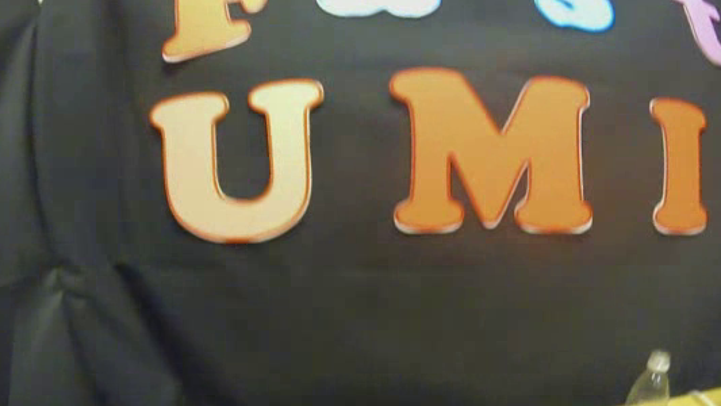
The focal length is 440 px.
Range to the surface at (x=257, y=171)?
About 66.5 centimeters
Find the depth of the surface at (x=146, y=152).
About 66.4 centimeters
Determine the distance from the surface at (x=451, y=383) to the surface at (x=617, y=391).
About 31.6 centimeters
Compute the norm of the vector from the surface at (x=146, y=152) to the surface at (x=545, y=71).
About 67.4 centimeters
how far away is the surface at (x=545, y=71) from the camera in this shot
About 64.0 centimeters
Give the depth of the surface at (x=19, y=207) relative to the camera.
About 61.5 centimeters
